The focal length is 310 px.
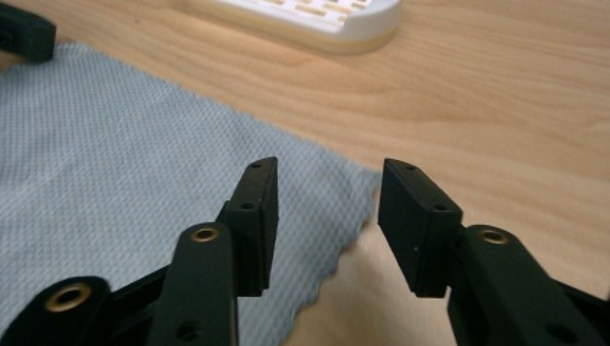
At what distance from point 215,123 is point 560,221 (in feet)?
0.536

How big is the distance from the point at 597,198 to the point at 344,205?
0.107 metres

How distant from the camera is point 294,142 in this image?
155 millimetres

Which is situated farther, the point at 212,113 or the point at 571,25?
the point at 571,25

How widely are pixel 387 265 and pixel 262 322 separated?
52 millimetres

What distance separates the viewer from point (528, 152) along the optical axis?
146mm

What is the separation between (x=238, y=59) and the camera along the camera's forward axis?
0.193 metres

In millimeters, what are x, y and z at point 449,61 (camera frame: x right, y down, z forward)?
(86, -66, 183)

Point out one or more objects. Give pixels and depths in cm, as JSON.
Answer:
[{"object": "cloth", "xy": [107, 144], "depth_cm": 16.1}]

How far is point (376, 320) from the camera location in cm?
11.2

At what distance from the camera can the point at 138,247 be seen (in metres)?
0.131

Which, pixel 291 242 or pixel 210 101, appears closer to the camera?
pixel 291 242

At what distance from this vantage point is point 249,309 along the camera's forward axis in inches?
4.49

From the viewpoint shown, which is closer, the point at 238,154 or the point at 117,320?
the point at 117,320

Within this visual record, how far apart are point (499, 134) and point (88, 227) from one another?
0.196 m

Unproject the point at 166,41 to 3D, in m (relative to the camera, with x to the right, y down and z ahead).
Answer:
(-0.092, -0.088, 0.208)

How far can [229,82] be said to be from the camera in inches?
7.16

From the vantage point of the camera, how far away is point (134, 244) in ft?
0.432
